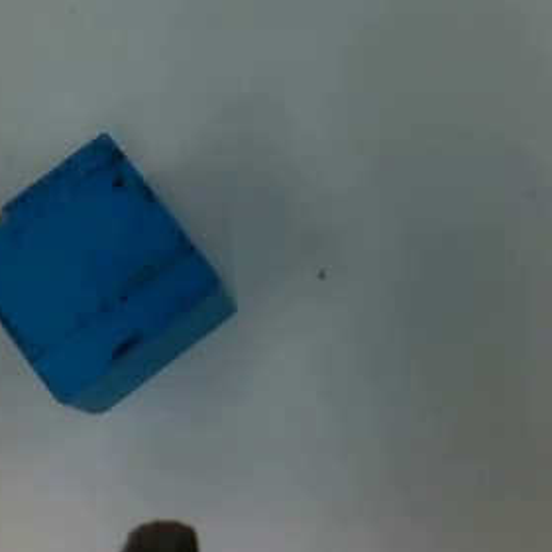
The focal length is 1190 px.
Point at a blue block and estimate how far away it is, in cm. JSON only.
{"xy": [85, 268], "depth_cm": 29.0}
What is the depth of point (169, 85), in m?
0.350
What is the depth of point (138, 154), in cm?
34.7
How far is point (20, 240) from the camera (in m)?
0.292
